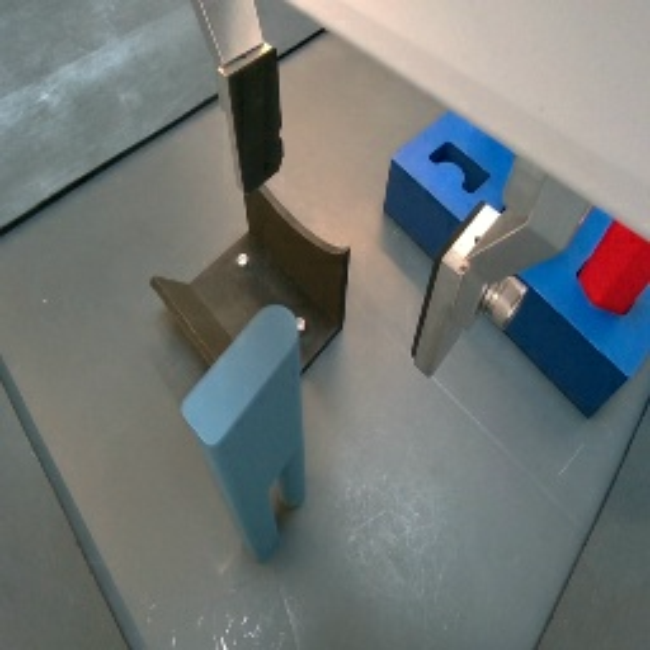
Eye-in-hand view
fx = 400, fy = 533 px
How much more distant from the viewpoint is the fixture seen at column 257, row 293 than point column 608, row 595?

116 mm

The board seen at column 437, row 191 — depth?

347 mm

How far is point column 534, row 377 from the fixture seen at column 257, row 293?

240 mm

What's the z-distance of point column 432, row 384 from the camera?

322 mm

